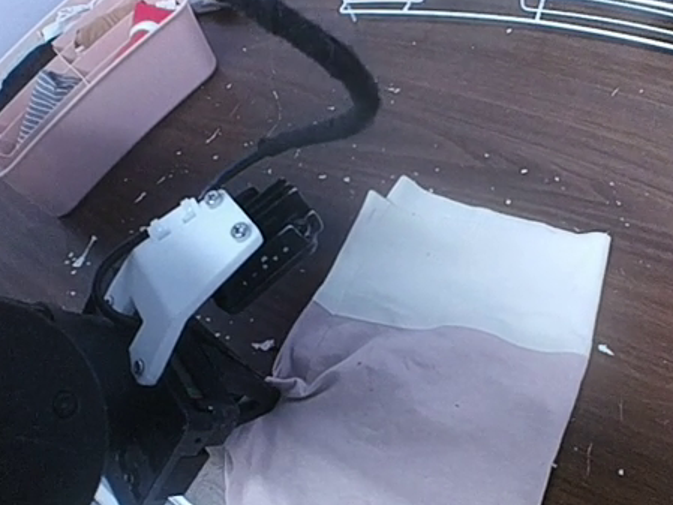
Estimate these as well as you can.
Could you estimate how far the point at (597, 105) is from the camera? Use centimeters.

31.0 centimetres

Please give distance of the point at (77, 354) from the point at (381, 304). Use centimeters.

20.1 centimetres

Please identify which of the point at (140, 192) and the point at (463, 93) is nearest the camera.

the point at (463, 93)

